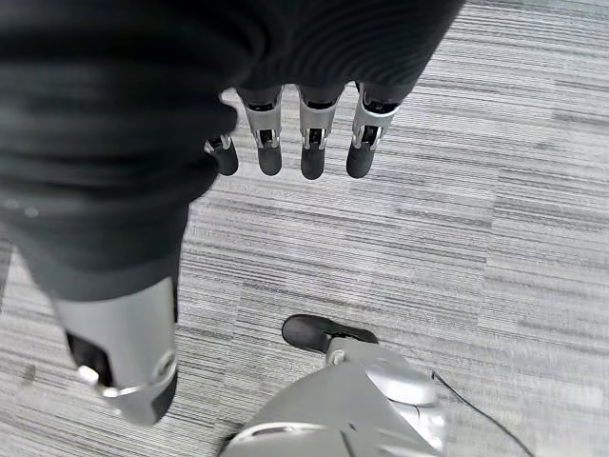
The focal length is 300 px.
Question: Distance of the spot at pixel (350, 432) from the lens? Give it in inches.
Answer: 7.8 inches

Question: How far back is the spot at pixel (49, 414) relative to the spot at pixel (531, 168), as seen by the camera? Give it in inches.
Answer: 3.7 inches

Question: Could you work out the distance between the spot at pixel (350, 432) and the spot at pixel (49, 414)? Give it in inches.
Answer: 30.1 inches

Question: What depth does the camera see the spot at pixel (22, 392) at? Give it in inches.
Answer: 26.1 inches

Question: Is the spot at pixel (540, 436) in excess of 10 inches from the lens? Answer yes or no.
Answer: yes

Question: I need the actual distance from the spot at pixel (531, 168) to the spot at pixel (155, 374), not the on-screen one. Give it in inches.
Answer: 27.6 inches

